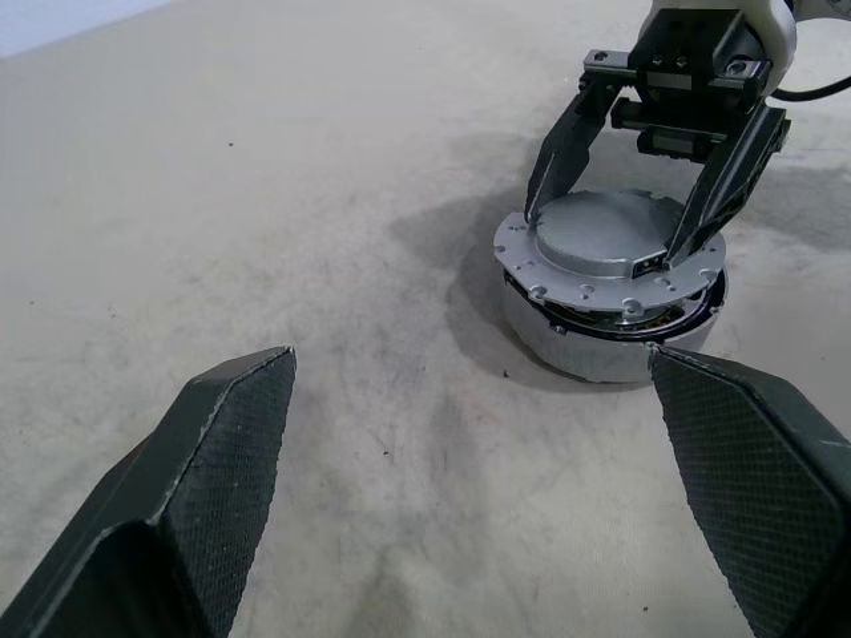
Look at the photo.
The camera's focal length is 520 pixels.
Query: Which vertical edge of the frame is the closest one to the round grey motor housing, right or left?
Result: right
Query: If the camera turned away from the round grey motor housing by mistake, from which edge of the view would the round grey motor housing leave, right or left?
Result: right
